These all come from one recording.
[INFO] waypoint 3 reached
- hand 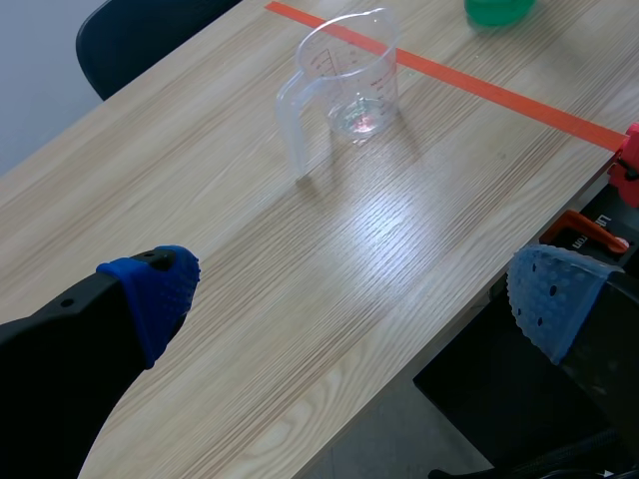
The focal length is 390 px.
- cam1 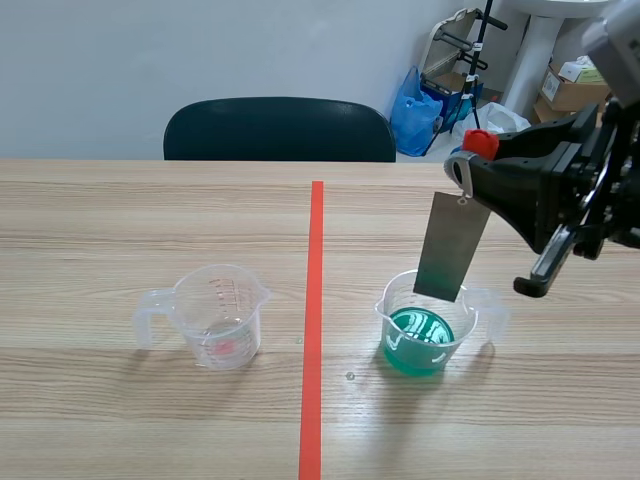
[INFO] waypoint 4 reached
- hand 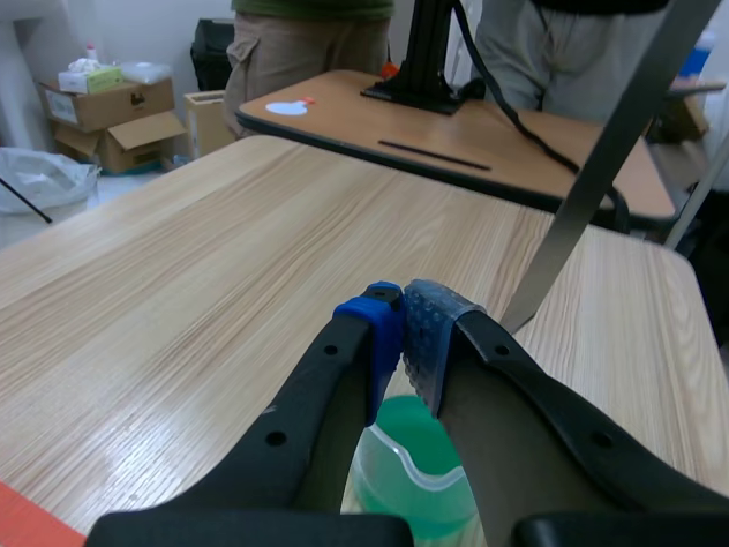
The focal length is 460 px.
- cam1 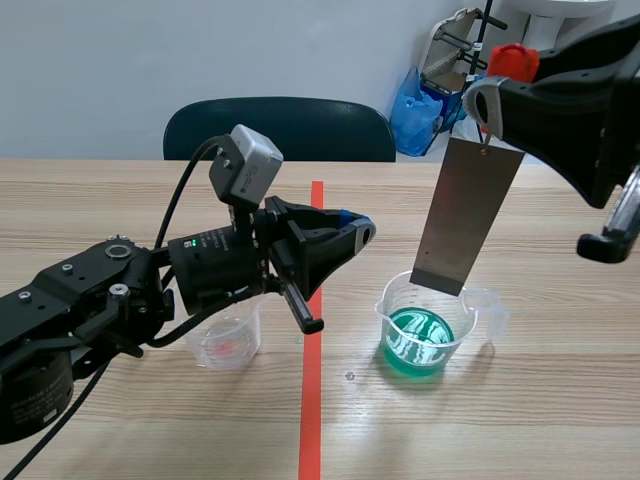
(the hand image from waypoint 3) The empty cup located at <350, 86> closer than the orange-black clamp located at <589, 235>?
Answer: yes
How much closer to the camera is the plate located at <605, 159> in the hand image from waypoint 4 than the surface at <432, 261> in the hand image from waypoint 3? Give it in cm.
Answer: 18.3 cm
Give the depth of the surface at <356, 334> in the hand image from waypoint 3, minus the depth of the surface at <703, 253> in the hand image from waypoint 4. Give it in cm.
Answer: -143.6 cm
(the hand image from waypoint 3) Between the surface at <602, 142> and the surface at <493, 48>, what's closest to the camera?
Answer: the surface at <602, 142>
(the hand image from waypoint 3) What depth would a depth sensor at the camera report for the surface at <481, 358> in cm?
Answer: approximately 47.6 cm
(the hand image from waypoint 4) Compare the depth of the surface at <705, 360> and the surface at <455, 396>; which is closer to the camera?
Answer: the surface at <455, 396>
